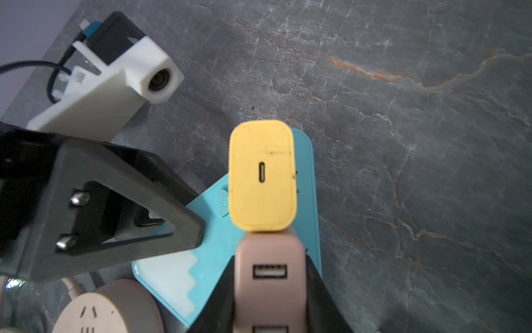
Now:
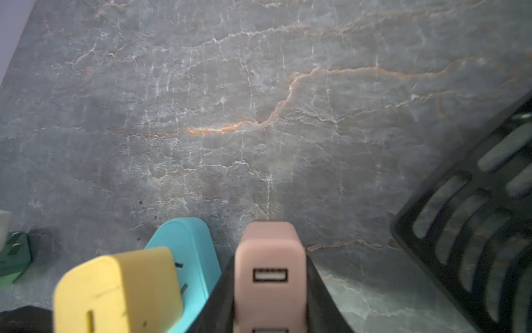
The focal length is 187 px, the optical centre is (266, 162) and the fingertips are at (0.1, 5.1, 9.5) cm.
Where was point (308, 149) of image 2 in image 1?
[476, 139]
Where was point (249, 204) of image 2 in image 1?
[376, 162]
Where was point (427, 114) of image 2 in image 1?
out of view
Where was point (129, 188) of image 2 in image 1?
[244, 89]
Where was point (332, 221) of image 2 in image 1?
[472, 222]
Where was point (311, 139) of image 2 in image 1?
[484, 130]
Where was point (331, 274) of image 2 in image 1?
[446, 267]
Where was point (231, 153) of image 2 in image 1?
[375, 104]
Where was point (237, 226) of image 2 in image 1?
[353, 175]
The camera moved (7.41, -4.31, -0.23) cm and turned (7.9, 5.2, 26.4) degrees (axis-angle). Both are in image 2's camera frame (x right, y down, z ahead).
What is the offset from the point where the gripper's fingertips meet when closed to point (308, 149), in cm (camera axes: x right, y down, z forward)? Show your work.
Same point in image 1: (476, 139)
Lens distortion: small
With the camera's turn undone = (476, 139) rotated by (-7.9, -5.2, -26.4) degrees = (413, 88)
Shift in x = 413 - 308 = 105 px
Pixels from centre = 413 - 266 = 147 px
Depth = (focal length * move right - pixels from centre * move ahead) / shift = (187 * 7.41 - 147 * (-0.23)) / 105 = (1385.67 - (-33.81)) / 105 = 1419.48 / 105 = 13.5 cm
Right of the camera = (x - centre x) * depth / focal length = (308 - 266) * 13.5 / 187 = 3.0 cm
Down from the camera = (y - centre y) * depth / focal length = (149 - 162) * 13.5 / 187 = -0.9 cm
Offset = (right, down, depth) - fingertips = (3.0, -0.9, 13.5) - (0.1, 5.1, 9.5) = (2.9, -6.0, 4.0) cm
Between the fingers? no
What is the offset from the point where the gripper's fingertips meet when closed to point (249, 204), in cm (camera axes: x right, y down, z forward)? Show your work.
Same point in image 1: (376, 162)
Lens distortion: small
With the camera's turn undone = (376, 162) rotated by (-7.9, -5.2, -26.4) degrees = (349, 144)
Shift in x = 349 - 249 = 100 px
Pixels from centre = 349 - 266 = 83 px
Depth = (focal length * move right - pixels from centre * move ahead) / shift = (187 * 7.41 - 83 * (-0.23)) / 100 = (1385.67 - (-19.09)) / 100 = 1404.76 / 100 = 14.0 cm
Right of the camera ~ -1.3 cm
Down from the camera ~ 3.0 cm
Offset = (right, down, depth) - fingertips = (-1.3, 3.0, 14.0) - (0.1, 5.1, 9.5) = (-1.4, -2.1, 4.5) cm
Between the fingers? no
